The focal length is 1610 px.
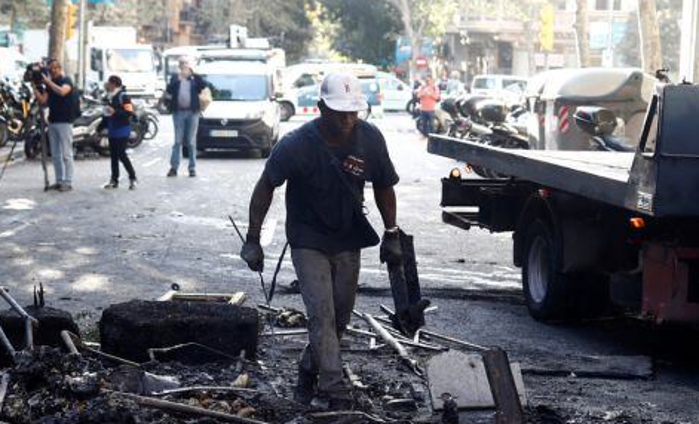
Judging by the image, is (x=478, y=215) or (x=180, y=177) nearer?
(x=478, y=215)

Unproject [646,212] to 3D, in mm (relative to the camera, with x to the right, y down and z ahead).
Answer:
(1663, 4, 9011)

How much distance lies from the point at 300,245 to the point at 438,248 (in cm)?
791

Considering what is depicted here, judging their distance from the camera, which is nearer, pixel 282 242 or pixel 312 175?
pixel 312 175

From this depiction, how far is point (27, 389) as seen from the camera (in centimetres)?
801

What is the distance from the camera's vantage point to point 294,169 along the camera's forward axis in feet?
27.0

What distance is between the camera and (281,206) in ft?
65.0

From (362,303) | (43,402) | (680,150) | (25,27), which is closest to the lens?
(43,402)

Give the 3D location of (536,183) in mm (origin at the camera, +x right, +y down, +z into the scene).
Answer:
(1301, -201, 11203)

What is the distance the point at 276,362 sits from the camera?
30.8 ft

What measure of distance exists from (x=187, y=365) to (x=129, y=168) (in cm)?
1395

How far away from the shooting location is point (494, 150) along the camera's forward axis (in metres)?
12.0

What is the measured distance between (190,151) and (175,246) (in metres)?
10.3

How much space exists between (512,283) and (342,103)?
5.75 m

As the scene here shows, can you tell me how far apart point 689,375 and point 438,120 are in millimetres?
34484

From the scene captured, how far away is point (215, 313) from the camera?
364 inches

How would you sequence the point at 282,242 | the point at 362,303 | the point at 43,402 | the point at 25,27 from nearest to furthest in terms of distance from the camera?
the point at 43,402, the point at 362,303, the point at 282,242, the point at 25,27

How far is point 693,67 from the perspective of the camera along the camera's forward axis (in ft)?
101

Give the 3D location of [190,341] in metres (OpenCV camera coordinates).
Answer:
(-0.89, 0.73, 9.10)

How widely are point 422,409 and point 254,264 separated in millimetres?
1136

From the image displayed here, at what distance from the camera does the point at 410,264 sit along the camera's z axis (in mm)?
8645

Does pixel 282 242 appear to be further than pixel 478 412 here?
Yes

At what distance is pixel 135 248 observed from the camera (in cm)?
1518
